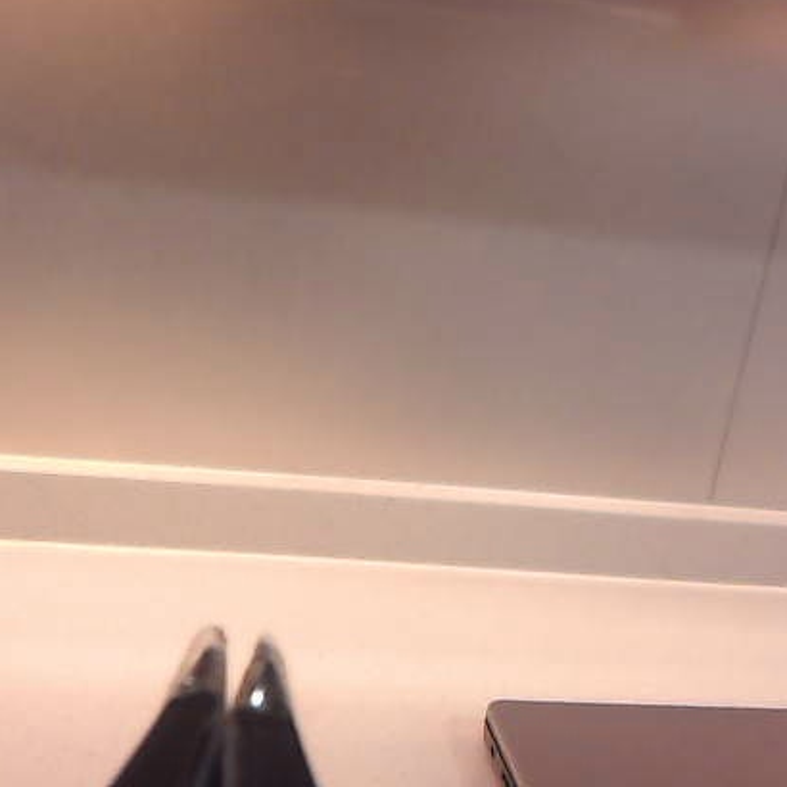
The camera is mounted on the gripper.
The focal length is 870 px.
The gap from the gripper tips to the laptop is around 394 mm.
